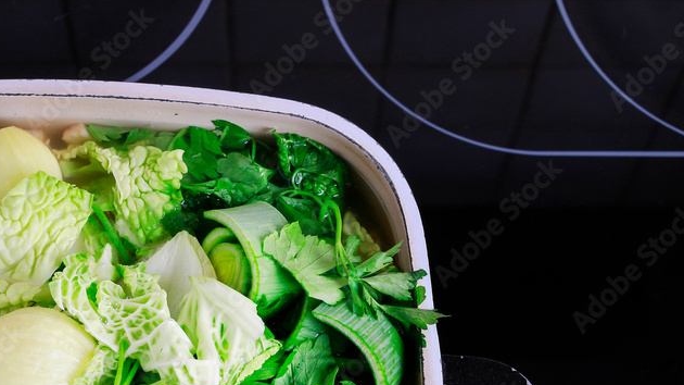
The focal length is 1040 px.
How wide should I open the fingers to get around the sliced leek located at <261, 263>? 35 millimetres
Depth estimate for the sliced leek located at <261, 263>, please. 417 millimetres
